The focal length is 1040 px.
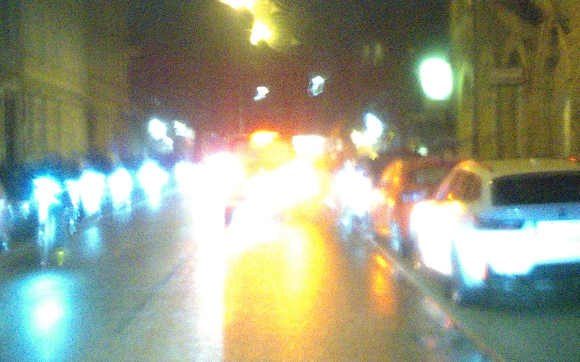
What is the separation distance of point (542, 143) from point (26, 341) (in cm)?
1555

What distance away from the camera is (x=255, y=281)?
1326cm

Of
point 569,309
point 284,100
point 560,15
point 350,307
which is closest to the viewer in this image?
point 569,309

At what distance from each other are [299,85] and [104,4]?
24.7 metres

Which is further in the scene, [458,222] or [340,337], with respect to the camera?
[458,222]

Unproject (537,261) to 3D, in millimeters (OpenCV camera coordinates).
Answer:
(2391, 806, 9908)

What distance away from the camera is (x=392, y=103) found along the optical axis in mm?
62578

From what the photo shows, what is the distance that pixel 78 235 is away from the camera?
50.2 feet

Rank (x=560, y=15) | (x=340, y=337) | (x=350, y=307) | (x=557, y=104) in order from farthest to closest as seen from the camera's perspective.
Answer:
(x=557, y=104)
(x=560, y=15)
(x=350, y=307)
(x=340, y=337)

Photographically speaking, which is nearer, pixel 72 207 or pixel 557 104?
pixel 72 207

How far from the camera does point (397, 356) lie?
825cm

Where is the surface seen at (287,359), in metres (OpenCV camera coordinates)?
(-0.01, 1.42, 8.13)

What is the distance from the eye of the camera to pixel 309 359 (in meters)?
8.09

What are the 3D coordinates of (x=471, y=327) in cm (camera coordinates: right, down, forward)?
(172, 139, 968)

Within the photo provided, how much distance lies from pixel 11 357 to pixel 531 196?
506 centimetres

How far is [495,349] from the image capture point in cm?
871

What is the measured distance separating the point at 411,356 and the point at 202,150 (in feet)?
232

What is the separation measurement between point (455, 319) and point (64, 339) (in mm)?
3689

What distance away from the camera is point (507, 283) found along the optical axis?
10030 mm

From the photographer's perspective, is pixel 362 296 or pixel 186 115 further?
pixel 186 115

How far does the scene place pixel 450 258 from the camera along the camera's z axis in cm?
1170

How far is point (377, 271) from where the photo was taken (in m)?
14.4

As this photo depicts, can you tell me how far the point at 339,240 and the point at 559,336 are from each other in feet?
31.9
